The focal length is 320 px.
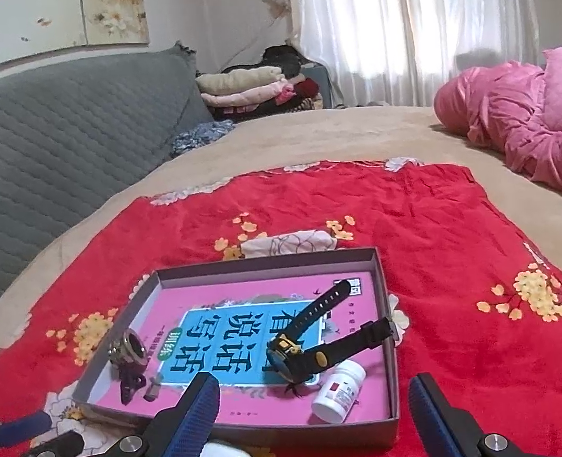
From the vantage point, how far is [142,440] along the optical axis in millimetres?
68

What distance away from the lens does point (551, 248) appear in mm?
359

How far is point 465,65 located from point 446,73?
21.6 centimetres

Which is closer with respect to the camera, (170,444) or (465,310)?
(170,444)

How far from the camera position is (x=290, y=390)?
248 mm

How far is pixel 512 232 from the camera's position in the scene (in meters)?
0.40

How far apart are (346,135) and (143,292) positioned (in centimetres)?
90.1

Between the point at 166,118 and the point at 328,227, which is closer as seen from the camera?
the point at 328,227

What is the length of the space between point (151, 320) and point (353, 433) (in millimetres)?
290

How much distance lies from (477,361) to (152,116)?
151.5cm

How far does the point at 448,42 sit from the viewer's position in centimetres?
218.9

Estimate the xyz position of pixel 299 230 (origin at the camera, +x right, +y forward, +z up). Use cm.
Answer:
(2.8, 49.1, -0.3)

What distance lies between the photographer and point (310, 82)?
2350 millimetres

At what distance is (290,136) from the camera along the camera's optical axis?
1.21 m

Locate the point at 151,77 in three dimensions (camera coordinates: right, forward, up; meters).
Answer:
(-0.647, 1.403, 0.772)

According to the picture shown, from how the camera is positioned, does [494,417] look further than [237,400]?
No

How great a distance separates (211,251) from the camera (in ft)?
1.63
